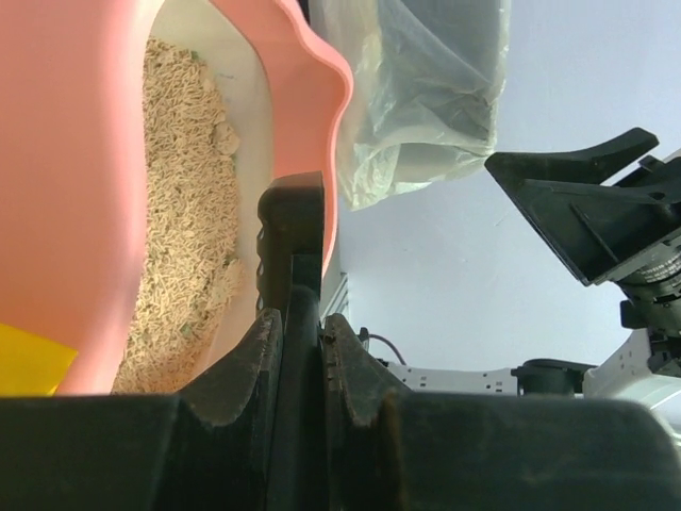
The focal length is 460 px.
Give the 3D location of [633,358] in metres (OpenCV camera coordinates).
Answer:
(0.292, 0.103, 0.478)

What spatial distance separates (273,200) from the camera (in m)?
0.18

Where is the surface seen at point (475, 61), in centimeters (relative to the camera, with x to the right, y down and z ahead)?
(9.9, -14.4, 34.8)

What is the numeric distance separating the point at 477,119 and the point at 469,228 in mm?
578

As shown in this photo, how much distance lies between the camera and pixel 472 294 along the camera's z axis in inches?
39.08

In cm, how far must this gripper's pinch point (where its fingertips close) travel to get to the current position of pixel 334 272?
82.8

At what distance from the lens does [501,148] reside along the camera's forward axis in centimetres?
85.7

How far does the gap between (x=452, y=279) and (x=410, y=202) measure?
190 millimetres

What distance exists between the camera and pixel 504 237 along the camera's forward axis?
92.5 cm

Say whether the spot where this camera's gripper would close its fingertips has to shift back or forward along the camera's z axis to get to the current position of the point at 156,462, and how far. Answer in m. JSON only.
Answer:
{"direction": "back", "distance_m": 0.115}

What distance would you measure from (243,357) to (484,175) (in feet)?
2.81

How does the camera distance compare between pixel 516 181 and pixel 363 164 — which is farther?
pixel 363 164

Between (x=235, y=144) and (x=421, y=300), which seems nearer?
(x=235, y=144)

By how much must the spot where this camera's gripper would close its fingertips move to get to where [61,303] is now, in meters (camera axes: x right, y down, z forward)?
(-0.086, -0.002, 0.007)

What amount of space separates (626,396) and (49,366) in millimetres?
558

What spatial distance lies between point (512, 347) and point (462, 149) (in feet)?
2.43

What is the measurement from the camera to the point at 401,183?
0.43 metres

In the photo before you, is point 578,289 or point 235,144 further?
point 578,289

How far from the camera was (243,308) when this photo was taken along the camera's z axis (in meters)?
0.43

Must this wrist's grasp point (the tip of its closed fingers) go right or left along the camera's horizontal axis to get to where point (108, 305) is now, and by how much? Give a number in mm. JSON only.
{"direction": "left", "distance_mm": 67}

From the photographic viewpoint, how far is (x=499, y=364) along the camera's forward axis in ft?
3.44

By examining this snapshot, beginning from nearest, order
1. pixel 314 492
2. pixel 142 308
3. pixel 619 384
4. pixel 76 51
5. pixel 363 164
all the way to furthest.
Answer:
pixel 314 492 → pixel 76 51 → pixel 142 308 → pixel 363 164 → pixel 619 384

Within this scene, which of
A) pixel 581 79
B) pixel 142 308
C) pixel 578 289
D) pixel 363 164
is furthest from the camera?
pixel 578 289

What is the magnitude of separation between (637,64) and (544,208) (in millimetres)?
637

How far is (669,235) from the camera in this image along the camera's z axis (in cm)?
29.1

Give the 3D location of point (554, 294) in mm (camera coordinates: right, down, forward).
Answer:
(427, 78, 949)

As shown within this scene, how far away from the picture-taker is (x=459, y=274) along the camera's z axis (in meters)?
0.98
